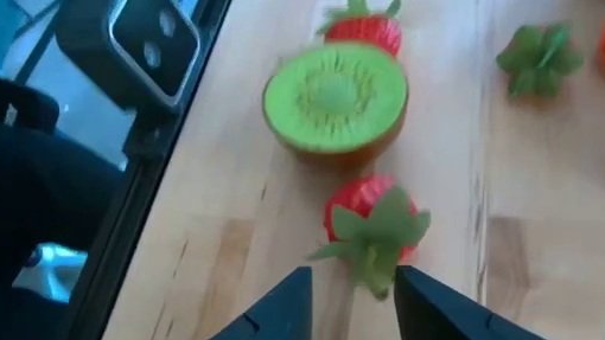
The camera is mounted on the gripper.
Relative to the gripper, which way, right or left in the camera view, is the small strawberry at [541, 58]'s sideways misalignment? Right
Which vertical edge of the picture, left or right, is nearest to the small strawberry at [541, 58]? Right
